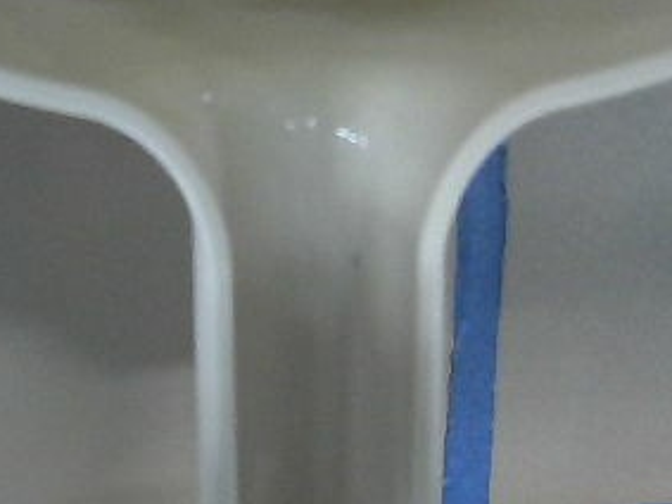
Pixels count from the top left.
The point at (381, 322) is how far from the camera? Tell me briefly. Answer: The point at (381, 322) sits 145 mm from the camera.
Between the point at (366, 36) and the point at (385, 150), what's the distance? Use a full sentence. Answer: The estimated distance from the point at (385, 150) to the point at (366, 36) is 20 mm.
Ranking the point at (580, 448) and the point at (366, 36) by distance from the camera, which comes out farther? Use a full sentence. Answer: Of the pair the point at (580, 448) and the point at (366, 36), the one farther out is the point at (580, 448).
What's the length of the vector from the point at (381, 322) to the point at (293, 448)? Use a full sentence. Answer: In the real scene, the point at (381, 322) and the point at (293, 448) are separated by 21 mm, point to point.
